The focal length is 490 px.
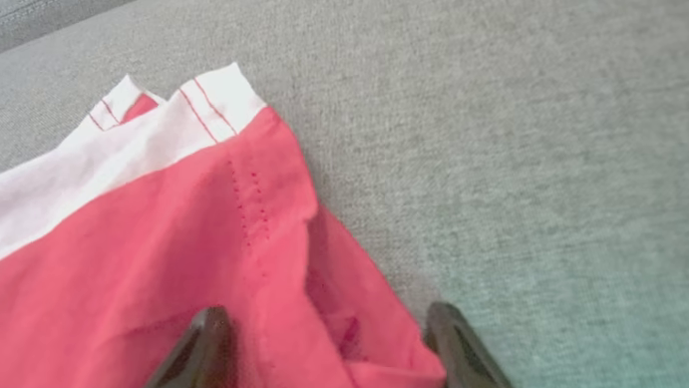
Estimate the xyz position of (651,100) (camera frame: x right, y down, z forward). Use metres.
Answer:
(0.067, -0.020, 0.114)

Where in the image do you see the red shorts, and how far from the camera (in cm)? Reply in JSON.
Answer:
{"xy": [80, 361], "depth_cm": 9.5}

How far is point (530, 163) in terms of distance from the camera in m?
0.11

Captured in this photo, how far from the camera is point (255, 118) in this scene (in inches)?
5.20

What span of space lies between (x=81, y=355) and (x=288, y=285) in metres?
0.05

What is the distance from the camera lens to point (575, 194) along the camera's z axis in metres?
0.10

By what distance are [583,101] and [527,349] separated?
0.06 meters

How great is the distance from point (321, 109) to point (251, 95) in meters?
0.02

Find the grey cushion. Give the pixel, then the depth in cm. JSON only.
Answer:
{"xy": [628, 183], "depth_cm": 10.3}

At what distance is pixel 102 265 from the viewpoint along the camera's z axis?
0.357 ft

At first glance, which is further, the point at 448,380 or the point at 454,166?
the point at 454,166

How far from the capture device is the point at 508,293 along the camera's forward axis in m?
0.10

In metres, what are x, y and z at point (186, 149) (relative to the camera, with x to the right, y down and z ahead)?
(-0.041, -0.011, 0.130)

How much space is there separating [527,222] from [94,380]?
0.299 feet

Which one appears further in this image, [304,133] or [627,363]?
[304,133]

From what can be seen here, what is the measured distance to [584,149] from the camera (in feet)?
0.36

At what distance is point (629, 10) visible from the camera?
0.14 m

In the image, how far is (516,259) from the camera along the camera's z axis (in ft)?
0.32

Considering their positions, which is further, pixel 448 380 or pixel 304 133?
pixel 304 133
